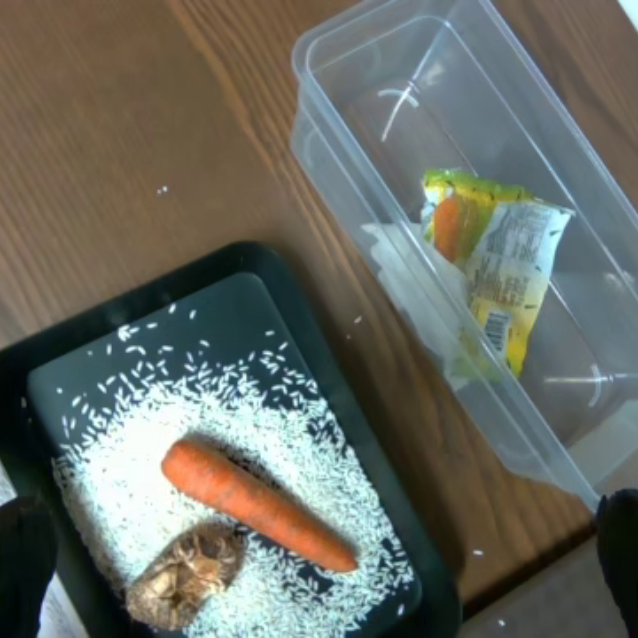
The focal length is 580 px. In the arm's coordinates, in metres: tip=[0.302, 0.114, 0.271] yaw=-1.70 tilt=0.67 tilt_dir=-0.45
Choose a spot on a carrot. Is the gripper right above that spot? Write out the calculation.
Carrot: at (201, 470)
Where the gripper would land: (217, 445)
Error right in the picture ≈ -0.010 m
Error up in the picture ≈ -0.012 m
Picture right, in the arm's axes = (cos(yaw), sin(yaw)) = (cos(-1.70), sin(-1.70)) = (-0.129, -0.992)
Picture up, in the arm's axes = (-sin(yaw), cos(yaw)) = (0.992, -0.129)
Move = error right × picture right + error up × picture up = -0.010 × (-0.129, -0.992) + (-0.012) × (0.992, -0.129) = (-0.011, 0.011) m
Goal = tip + move = (0.302, 0.114) + (-0.011, 0.011) = (0.291, 0.125) m
Distance to move = √((-0.011)² + 0.011²) = 0.016 m
Lined up (within 0.02 m)? 0.016 < 0.02, so yes
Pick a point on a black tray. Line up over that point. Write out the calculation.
Black tray: at (23, 442)
Where the gripper would land: (217, 445)
Error right in the picture ≈ -0.112 m
Error up in the picture ≈ 0.002 m
Picture right, in the arm's axes = (cos(yaw), sin(yaw)) = (cos(-1.70), sin(-1.70)) = (-0.129, -0.992)
Picture up, in the arm's axes = (-sin(yaw), cos(yaw)) = (0.992, -0.129)
Move = error right × picture right + error up × picture up = -0.112 × (-0.129, -0.992) + 0.002 × (0.992, -0.129) = (0.016, 0.111) m
Goal = tip + move = (0.302, 0.114) + (0.016, 0.111) = (0.318, 0.225) m
Distance to move = √(0.016² + 0.111²) = 0.112 m
Already lined up (within 0.02 m)? 0.112 ≥ 0.02, so no
